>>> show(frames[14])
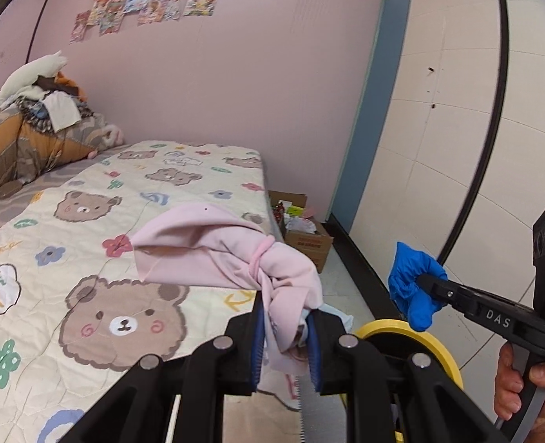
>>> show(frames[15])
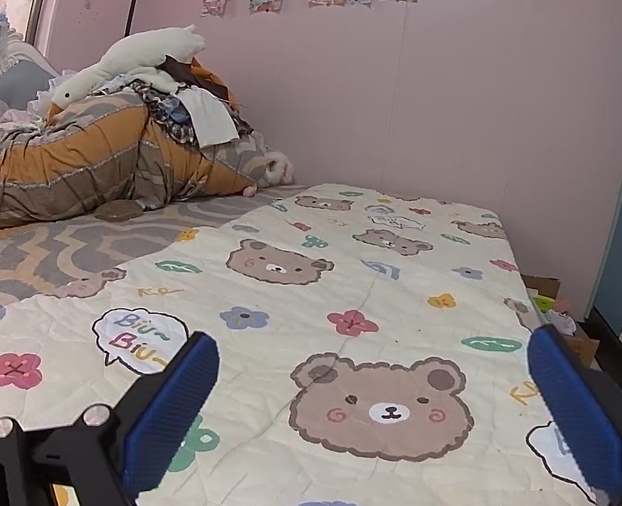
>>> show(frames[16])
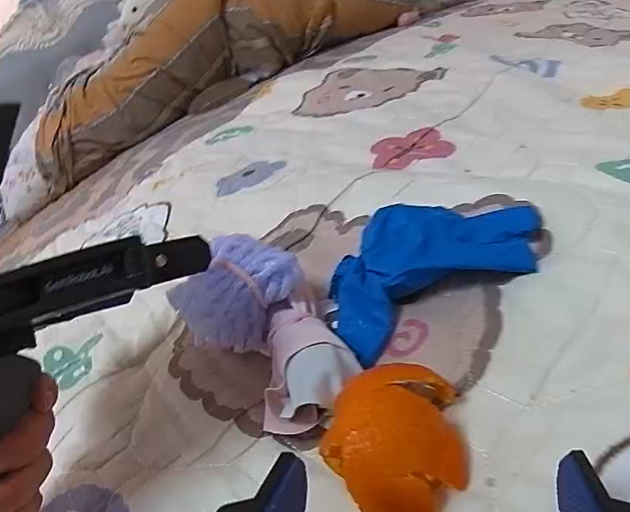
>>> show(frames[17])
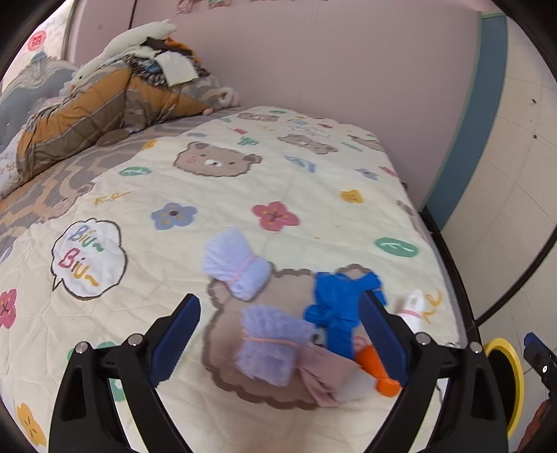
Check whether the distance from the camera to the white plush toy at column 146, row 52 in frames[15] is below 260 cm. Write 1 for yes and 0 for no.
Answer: 1
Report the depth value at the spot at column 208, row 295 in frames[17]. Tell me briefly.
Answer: Looks like 23.7 cm.
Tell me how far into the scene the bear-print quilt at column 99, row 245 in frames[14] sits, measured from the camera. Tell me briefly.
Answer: 42.8 cm.
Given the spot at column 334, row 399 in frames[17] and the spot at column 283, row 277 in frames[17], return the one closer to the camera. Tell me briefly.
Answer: Closer: the spot at column 334, row 399 in frames[17]
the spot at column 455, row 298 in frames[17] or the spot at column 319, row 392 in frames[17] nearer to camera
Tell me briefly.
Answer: The spot at column 319, row 392 in frames[17], I think.
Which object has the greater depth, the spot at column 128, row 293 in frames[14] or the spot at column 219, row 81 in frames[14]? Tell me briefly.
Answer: Probably the spot at column 219, row 81 in frames[14].
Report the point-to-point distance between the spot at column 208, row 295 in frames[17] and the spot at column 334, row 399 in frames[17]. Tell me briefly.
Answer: Estimated: 18.0 cm.
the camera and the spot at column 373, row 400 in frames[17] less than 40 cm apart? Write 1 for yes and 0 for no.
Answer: 1
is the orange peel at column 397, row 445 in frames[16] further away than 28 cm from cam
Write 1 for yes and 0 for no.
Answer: 0
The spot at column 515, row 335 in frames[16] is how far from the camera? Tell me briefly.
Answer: About 19.6 cm.
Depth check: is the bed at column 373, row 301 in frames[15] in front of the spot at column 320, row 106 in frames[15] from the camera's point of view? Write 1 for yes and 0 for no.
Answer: 1
